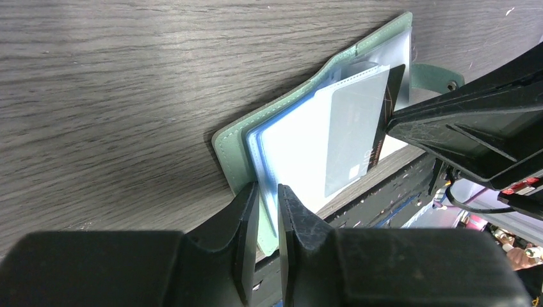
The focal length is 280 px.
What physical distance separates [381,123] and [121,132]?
0.159 metres

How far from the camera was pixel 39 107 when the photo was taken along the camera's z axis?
0.263 ft

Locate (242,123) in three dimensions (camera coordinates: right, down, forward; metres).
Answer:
(-0.013, -0.014, 0.128)

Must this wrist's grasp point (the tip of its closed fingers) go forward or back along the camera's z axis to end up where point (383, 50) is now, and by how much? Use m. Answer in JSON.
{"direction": "forward", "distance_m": 0.025}

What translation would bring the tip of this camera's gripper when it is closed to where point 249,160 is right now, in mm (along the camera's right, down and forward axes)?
(-8, -15, -10)

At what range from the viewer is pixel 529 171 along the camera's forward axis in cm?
16.5

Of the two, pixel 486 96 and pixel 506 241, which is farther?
pixel 506 241

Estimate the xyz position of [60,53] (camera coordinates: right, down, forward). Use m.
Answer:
(-0.060, -0.029, 0.078)

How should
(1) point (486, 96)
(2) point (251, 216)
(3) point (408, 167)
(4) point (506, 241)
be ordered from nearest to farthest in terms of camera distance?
(2) point (251, 216) < (1) point (486, 96) < (3) point (408, 167) < (4) point (506, 241)

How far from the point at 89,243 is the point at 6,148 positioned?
0.238ft

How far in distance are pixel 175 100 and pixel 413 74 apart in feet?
0.631

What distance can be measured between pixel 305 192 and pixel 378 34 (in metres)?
0.108

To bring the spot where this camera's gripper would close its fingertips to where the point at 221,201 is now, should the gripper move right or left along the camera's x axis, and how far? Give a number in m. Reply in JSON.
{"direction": "left", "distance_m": 0.023}

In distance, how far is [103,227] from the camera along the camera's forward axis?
10.7cm

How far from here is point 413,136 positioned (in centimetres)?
18.1

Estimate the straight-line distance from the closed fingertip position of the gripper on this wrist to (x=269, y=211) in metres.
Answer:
0.021

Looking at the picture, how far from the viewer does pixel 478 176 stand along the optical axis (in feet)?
0.602

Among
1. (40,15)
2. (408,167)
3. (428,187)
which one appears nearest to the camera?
(40,15)

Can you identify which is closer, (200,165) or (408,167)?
(200,165)

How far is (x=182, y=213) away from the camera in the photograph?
0.130 metres

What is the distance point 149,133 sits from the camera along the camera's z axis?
10.4 centimetres

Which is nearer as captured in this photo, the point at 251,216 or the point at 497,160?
the point at 251,216

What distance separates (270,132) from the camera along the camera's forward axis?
5.31 inches

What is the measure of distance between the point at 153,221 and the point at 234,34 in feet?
0.285

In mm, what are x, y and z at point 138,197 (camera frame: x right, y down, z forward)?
(-54, 18, 112)

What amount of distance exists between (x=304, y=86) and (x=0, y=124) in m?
0.116

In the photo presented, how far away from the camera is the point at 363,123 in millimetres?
175
